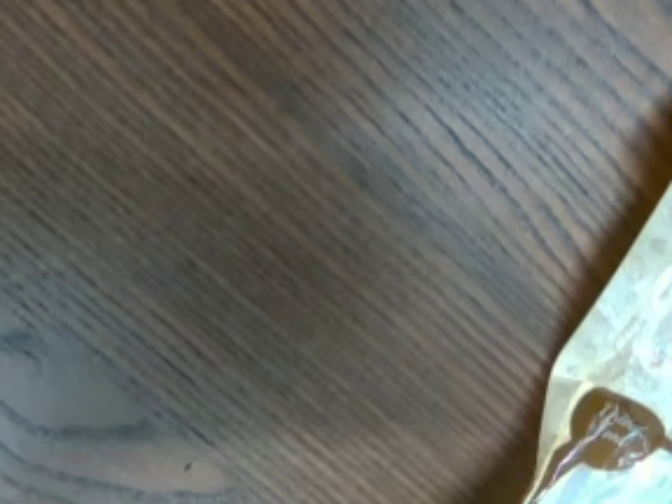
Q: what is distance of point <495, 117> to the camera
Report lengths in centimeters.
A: ~18.6 centimetres.
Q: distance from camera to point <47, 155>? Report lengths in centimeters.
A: ~18.0 centimetres.
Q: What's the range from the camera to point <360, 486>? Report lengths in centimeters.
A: ~20.8 centimetres.
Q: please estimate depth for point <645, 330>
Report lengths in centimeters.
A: ~20.0 centimetres.
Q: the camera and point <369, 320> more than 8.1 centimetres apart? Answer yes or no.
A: Yes.
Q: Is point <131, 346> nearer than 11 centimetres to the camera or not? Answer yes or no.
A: No.
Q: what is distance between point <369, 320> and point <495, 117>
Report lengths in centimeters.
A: ~5.9 centimetres.
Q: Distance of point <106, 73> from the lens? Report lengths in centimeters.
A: ~17.6 centimetres.
